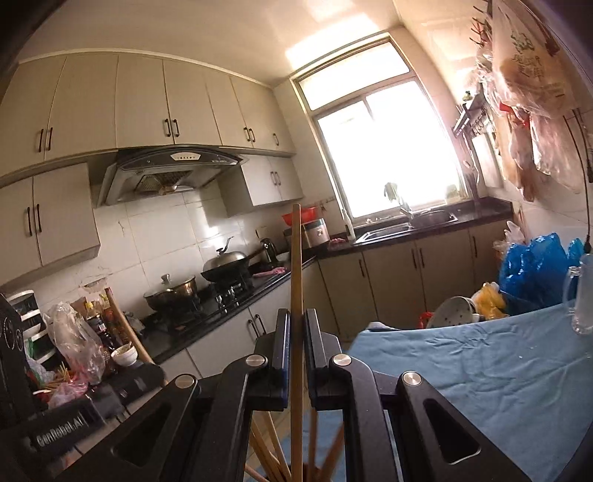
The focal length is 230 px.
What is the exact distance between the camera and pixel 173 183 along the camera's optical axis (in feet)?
3.841

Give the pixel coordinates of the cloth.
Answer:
[482,371]

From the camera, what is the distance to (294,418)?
10.3 centimetres

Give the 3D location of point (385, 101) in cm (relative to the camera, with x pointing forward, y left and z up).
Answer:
(155.2, -83.1, 137.8)

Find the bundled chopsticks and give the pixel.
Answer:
(271, 456)

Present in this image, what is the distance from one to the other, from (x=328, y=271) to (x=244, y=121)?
52.67 inches

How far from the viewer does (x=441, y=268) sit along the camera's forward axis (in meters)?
1.185

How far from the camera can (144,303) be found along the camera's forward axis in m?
1.101

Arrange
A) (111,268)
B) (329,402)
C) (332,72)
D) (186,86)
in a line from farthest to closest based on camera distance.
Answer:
(332,72) → (186,86) → (111,268) → (329,402)

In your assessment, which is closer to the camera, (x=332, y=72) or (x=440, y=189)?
(x=440, y=189)

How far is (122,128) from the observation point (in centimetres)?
76.8

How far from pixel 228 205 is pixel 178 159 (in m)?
0.765

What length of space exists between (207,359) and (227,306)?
0.940 feet

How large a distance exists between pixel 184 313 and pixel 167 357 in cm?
35.4

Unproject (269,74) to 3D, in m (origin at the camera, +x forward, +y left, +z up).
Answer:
(1.718, 0.227, 1.795)

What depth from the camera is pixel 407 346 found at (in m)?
0.446

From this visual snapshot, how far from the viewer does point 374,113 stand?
64.77 inches

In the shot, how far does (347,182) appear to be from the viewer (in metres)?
2.013

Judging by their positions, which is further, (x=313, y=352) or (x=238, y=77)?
(x=238, y=77)
